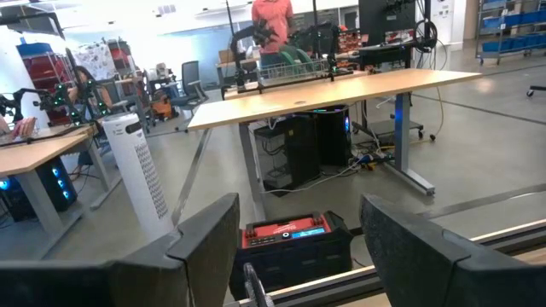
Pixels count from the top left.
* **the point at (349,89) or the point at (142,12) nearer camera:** the point at (349,89)
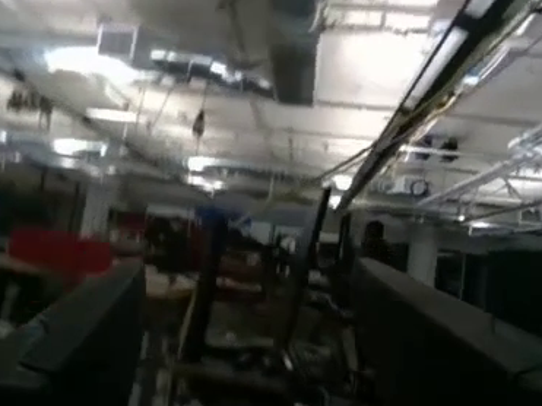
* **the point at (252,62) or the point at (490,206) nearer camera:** the point at (252,62)
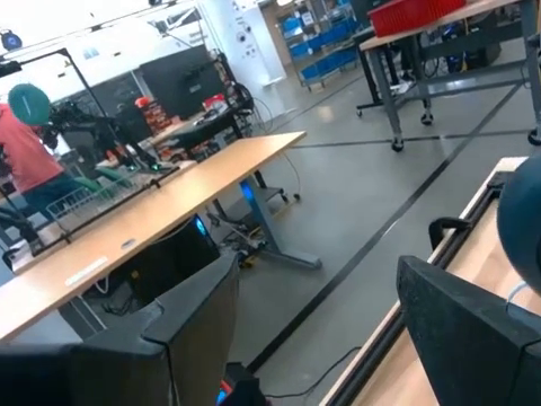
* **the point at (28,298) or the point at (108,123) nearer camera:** the point at (28,298)
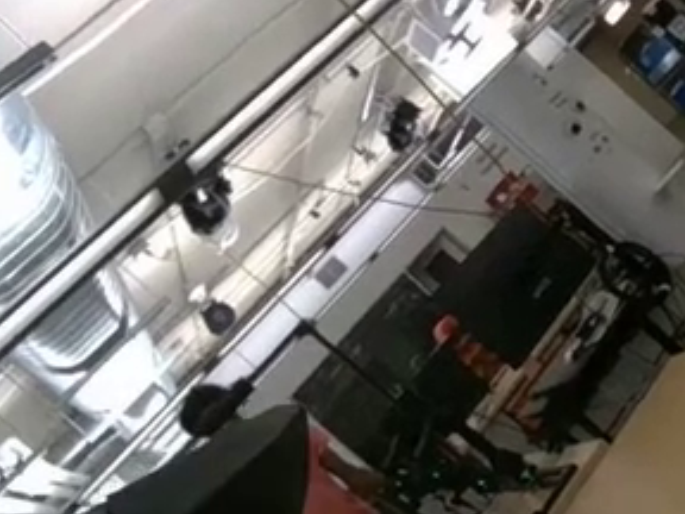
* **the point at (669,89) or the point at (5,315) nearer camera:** the point at (5,315)
